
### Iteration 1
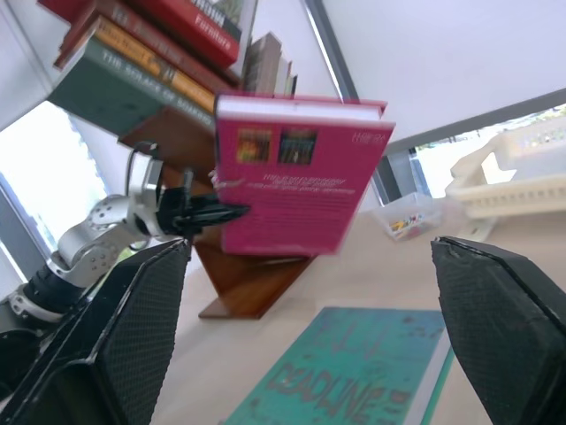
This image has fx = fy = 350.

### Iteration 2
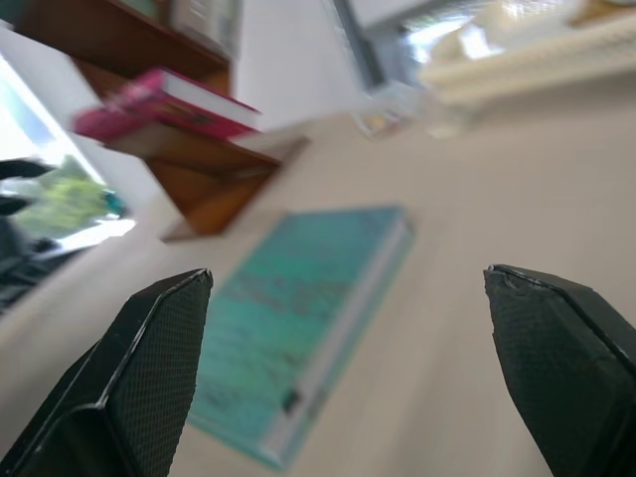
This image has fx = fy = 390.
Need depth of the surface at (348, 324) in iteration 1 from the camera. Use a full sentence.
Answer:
The camera is separated from the surface at (348, 324) in iteration 1 by 41 centimetres.
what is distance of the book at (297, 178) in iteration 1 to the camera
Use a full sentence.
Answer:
The z-distance from the camera to the book at (297, 178) in iteration 1 is 38 centimetres.
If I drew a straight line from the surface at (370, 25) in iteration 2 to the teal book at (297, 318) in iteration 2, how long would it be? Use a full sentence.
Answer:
The segment joining the surface at (370, 25) in iteration 2 and the teal book at (297, 318) in iteration 2 has a length of 75 centimetres.
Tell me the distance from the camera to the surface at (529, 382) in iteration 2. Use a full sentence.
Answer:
Seen from the camera, the surface at (529, 382) in iteration 2 lies at a depth of 8 centimetres.
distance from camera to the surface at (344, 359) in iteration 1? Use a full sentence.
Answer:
The surface at (344, 359) in iteration 1 appears at a camera distance of 36 centimetres.
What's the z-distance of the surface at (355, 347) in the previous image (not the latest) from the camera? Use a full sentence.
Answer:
Along the camera's viewing axis, the surface at (355, 347) in the previous image (not the latest) is 37 centimetres out.
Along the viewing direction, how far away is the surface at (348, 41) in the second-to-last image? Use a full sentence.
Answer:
The surface at (348, 41) in the second-to-last image is at a depth of 90 centimetres.
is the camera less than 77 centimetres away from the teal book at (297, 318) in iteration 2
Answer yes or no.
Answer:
Yes.
